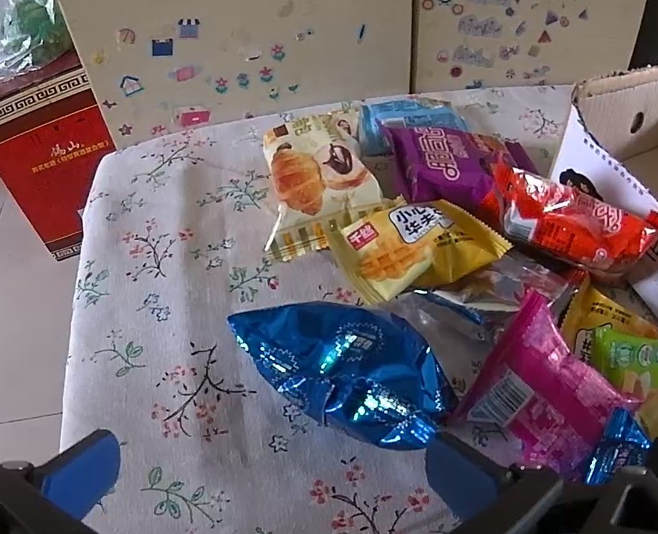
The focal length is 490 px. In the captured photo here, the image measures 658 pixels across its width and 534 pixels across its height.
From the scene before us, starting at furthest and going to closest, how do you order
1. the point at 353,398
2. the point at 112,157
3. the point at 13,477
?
the point at 112,157 → the point at 353,398 → the point at 13,477

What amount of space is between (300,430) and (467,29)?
35.8 centimetres

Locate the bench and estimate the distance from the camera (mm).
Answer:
(163, 248), 306 mm

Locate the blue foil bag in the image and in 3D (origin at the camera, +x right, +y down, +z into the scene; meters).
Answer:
(340,372), at (0.005, 0.040, 0.180)

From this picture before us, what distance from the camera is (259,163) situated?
36.9 cm

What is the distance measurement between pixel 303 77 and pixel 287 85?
0.59 inches

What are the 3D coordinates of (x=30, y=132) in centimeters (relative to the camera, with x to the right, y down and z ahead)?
(-37.3, -18.4, 52.1)

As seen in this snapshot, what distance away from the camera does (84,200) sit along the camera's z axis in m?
0.629

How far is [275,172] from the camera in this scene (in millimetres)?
291

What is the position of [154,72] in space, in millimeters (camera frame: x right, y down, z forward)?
(-135, -160, 353)

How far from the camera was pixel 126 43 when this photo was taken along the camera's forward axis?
0.326 meters

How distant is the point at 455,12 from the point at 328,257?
0.829 feet

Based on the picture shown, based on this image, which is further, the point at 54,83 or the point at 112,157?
the point at 54,83

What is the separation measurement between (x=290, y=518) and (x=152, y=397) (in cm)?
9.8

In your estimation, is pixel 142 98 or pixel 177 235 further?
pixel 142 98

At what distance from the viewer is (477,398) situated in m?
0.204

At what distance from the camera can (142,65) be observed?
1.133 ft

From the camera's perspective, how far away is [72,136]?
1.809ft

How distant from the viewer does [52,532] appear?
6.0cm
